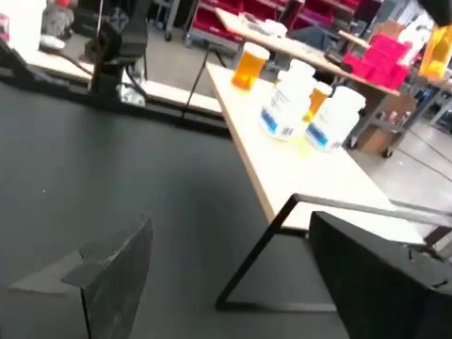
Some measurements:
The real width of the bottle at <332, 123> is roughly 5.1cm.
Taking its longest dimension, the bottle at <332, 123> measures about 9.2cm.
